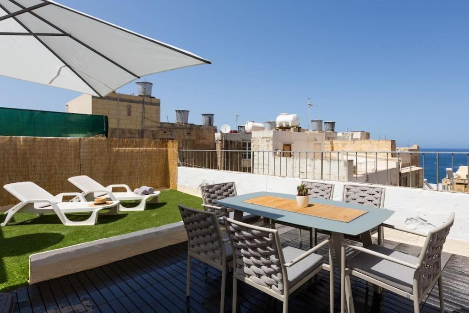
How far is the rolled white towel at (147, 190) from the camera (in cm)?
605.9
